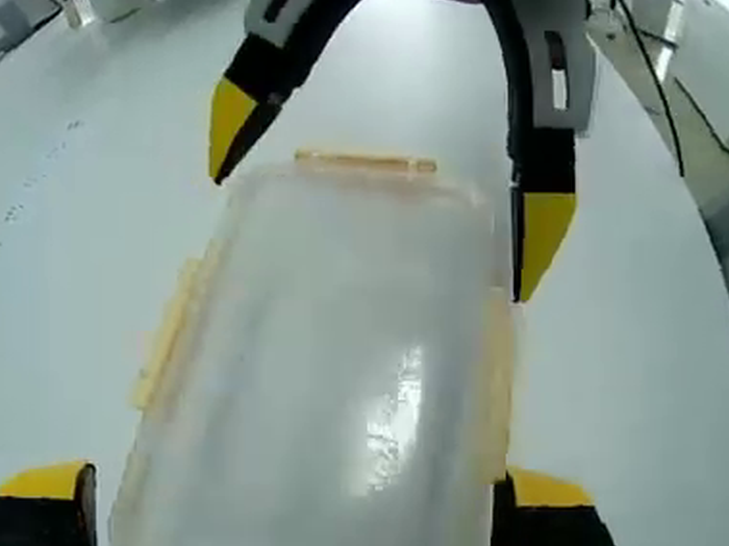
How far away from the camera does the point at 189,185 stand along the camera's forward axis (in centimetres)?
27.9

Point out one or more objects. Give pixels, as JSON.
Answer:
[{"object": "clear plastic food container", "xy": [333, 385]}]

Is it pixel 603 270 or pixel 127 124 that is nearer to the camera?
pixel 603 270

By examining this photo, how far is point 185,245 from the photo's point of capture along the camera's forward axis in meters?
0.247

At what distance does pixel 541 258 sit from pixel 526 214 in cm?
2.0

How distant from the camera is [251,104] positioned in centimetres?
14.9

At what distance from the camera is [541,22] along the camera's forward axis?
10.9cm

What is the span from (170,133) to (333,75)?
162 mm

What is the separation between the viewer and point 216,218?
0.258 metres

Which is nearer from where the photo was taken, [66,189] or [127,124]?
[66,189]

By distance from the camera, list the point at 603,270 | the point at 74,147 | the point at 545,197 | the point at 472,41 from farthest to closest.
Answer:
the point at 472,41 → the point at 74,147 → the point at 603,270 → the point at 545,197

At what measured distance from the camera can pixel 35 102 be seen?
0.414 meters

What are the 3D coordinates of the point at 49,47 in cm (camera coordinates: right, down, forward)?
(-65.6, -50.8, 58.1)

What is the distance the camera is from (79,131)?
0.344 metres

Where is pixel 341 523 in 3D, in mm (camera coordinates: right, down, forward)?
(-6, 106, 149)

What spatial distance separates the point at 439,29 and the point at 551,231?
39.2cm

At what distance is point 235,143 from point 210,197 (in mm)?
123

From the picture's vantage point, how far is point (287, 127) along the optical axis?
31.2cm
